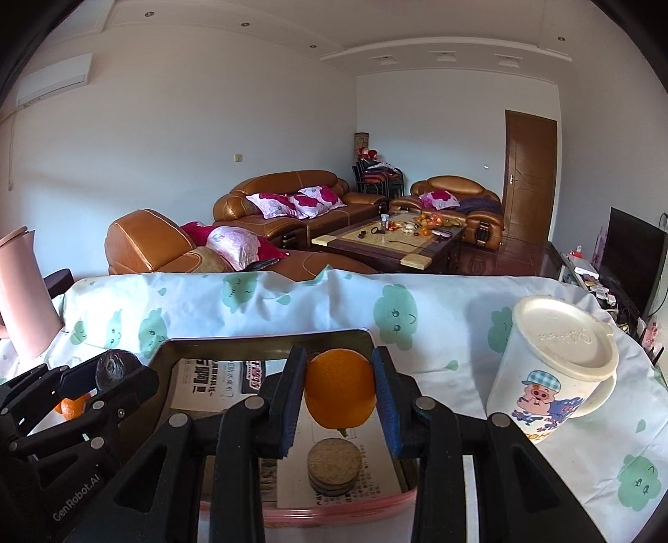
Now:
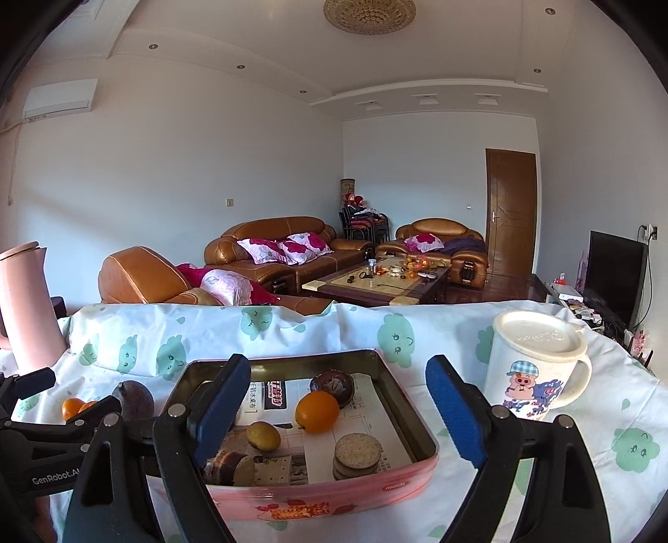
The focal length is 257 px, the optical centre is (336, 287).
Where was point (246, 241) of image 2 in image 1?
[256, 196]
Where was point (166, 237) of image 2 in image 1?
[173, 196]
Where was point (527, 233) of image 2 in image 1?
[545, 199]
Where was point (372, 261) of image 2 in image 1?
[384, 216]
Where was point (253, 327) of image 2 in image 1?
[233, 298]
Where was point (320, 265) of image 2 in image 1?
[332, 219]
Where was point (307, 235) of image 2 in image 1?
[319, 188]
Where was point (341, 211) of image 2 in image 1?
[354, 164]
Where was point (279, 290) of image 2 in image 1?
[289, 245]
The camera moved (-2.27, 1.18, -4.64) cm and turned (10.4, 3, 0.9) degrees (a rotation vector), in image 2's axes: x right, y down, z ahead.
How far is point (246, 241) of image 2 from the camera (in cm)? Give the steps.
Match in image 1: (256, 196)
Lens distortion: too large to triangulate
Depth ≈ 245.2 cm
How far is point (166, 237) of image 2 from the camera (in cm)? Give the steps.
Match in image 1: (173, 196)
Lens distortion: too large to triangulate
Depth ≈ 207.2 cm
